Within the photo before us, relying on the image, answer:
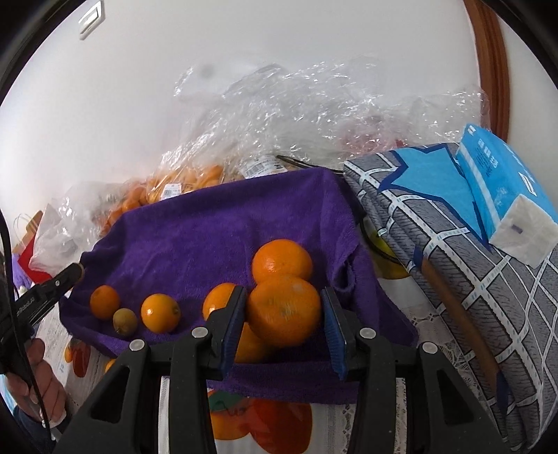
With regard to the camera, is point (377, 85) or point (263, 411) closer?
point (263, 411)

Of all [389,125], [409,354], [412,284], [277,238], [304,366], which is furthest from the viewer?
[389,125]

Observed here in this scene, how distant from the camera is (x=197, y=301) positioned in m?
0.174

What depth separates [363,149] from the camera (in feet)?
0.834

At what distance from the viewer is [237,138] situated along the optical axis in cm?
30.9

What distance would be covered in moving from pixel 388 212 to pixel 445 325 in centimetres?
9.7

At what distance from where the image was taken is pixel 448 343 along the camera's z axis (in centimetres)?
10.1

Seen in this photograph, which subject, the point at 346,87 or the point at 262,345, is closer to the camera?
the point at 262,345

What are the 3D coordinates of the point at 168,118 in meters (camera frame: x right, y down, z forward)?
(-0.223, -0.230, 0.326)

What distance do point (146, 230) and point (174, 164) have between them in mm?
142

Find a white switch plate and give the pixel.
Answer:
(91,19)

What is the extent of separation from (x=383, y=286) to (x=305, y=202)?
0.118m

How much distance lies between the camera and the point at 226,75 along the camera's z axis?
11.02 inches

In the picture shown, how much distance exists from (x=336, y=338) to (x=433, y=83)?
0.448 metres

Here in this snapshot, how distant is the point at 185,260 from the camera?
217mm

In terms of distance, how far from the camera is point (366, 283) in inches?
4.70

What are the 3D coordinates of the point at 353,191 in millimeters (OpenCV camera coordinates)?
(72, -47, 210)

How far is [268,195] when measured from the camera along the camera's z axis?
0.809 ft
